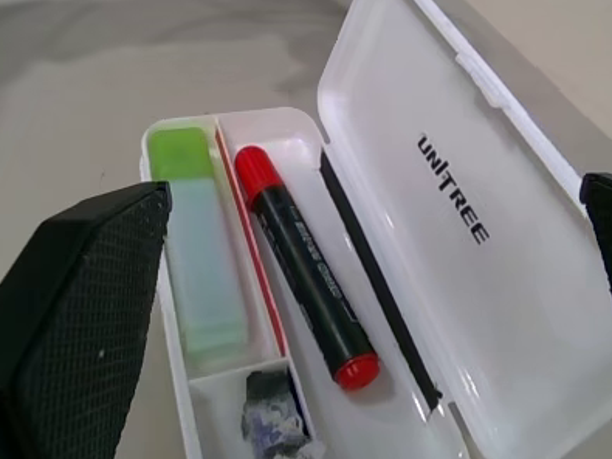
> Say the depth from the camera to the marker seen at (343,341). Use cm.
22 centimeters
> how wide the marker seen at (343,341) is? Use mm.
17 millimeters
